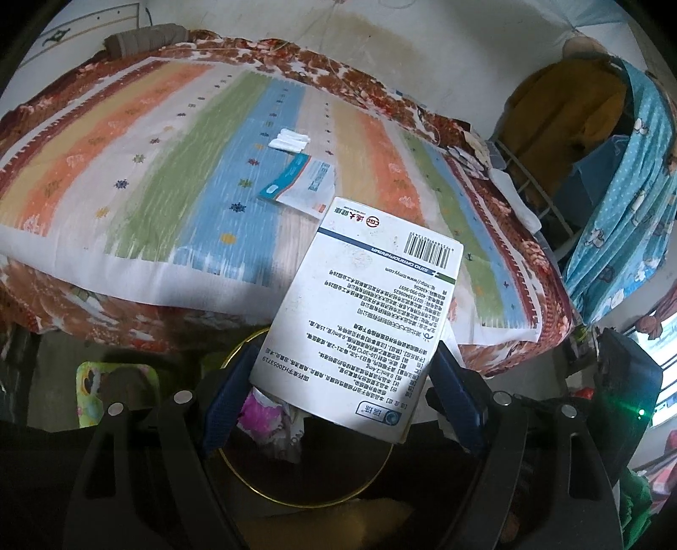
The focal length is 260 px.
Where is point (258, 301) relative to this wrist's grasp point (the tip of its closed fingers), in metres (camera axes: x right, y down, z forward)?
(-0.097, -0.010, 0.158)

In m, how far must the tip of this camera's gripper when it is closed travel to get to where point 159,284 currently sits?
0.224

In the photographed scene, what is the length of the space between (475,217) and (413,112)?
2.234 ft

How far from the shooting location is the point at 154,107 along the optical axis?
0.352m

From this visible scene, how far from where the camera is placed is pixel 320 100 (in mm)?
692

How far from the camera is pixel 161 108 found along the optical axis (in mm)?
359

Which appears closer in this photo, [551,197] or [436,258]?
[436,258]

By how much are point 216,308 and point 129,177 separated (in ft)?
0.782

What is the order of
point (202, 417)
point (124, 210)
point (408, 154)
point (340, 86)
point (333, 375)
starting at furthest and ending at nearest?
1. point (340, 86)
2. point (408, 154)
3. point (124, 210)
4. point (333, 375)
5. point (202, 417)

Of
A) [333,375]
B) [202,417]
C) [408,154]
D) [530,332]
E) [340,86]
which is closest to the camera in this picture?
[202,417]

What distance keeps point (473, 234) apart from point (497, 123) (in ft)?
3.701

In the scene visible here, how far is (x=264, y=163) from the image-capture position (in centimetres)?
39.5

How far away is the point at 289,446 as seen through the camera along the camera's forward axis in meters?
0.398

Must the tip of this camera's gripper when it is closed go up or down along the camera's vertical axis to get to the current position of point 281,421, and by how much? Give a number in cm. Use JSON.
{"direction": "down", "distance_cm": 21.5}

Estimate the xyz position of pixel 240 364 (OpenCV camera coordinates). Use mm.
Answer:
(-40, 33, 92)

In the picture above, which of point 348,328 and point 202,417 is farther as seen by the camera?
point 348,328

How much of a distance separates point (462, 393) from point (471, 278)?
47.3 centimetres

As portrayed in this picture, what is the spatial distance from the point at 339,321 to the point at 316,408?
37 mm

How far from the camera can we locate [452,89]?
101.1 centimetres

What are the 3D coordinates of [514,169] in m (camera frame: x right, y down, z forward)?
(0.928, -0.593, 1.084)

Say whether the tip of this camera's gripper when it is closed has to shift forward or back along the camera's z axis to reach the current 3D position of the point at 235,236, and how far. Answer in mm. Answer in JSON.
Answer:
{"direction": "forward", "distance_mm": 161}

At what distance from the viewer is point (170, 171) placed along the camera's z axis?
294 mm

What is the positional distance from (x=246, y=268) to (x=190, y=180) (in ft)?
0.555

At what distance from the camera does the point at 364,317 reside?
0.352 ft

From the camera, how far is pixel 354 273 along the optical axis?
4.47 inches

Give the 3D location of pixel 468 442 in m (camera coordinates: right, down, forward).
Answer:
(0.042, 0.054, 0.067)

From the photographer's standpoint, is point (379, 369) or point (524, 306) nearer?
point (379, 369)
